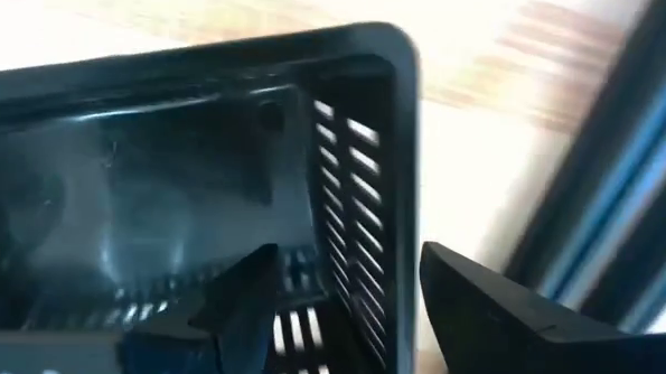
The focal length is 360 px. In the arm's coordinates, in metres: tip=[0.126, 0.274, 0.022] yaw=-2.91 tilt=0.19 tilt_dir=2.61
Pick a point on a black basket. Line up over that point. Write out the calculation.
Black basket: pixel (151, 161)
Going straight down, the gripper lands at: (335, 210)
Offset right in the image ≈ -0.066 m
Offset up in the image ≈ 0.018 m
Image right, in the arm's axes = (cos(yaw), sin(yaw)) = (cos(-2.91), sin(-2.91)) = (-0.973, -0.230)
Image up, in the arm's axes = (-sin(yaw), cos(yaw)) = (0.230, -0.973)
Move = offset right * image right + offset up * image up = -0.066 * (-0.973, -0.230) + 0.018 * (0.230, -0.973) = (0.068, -0.002) m
New position = tip + move = (0.126, 0.274) + (0.068, -0.002) = (0.194, 0.272) m
Distance to move = sqrt(0.068^2 + (-0.002)^2) = 0.068 m
Lined up before moving (within 0.02 m)? 0.068 >= 0.02, so no
